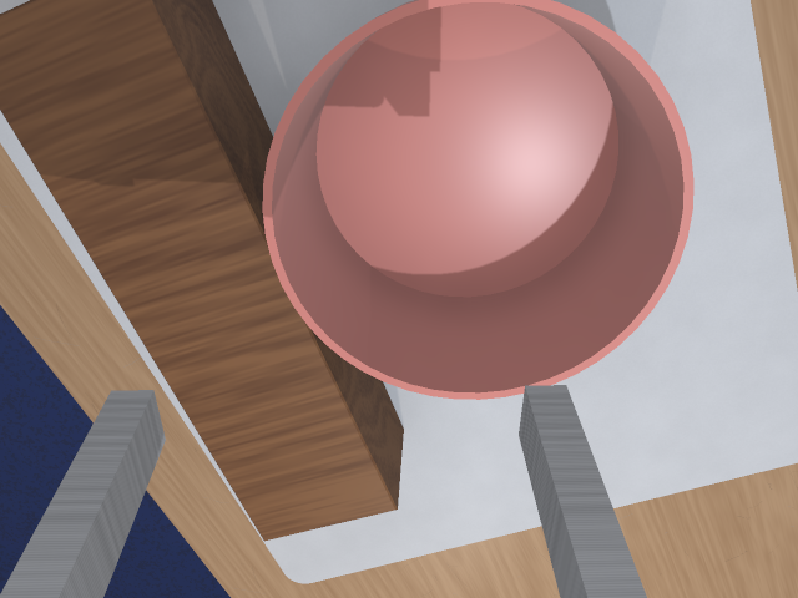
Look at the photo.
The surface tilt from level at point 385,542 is 0°.
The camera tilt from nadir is 27°.
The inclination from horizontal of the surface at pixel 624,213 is 88°.
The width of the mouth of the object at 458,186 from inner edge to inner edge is 13.3 centimetres.
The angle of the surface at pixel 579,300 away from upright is 1°.
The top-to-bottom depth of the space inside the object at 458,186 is 7.7 centimetres.
